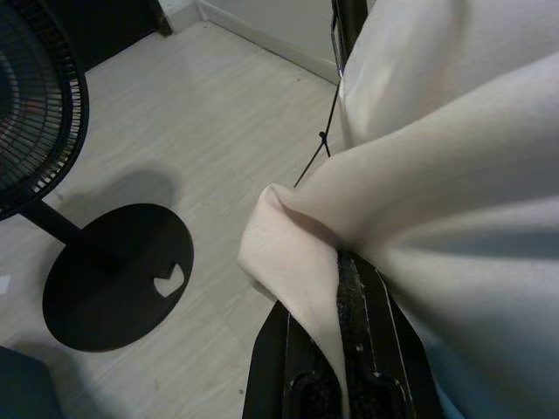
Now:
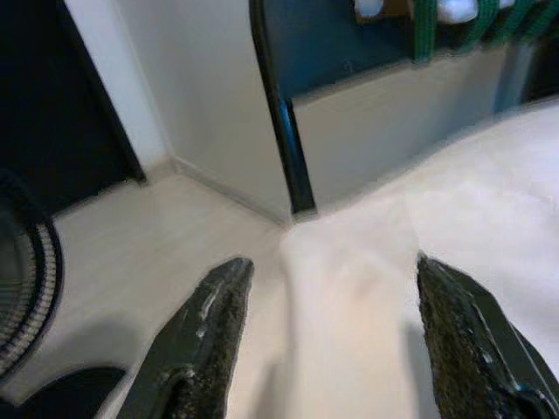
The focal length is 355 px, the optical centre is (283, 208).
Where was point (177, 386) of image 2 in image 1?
on the gripper
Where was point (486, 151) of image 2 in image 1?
out of view
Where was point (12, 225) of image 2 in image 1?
[21, 37]
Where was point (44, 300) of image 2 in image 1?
[70, 122]
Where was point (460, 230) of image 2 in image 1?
out of view
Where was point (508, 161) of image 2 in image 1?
out of view
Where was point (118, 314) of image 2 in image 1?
[152, 162]
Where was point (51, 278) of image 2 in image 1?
[73, 100]
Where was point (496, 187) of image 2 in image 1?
out of view
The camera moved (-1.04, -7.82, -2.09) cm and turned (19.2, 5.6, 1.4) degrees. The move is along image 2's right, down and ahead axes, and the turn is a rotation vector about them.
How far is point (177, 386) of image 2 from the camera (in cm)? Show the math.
Same point in image 1: it moves with the camera, so can't triangulate
Estimated depth ~ 6.7 cm
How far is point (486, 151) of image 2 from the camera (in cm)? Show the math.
Same point in image 1: out of view, so can't triangulate
Estimated depth ~ 23.9 cm
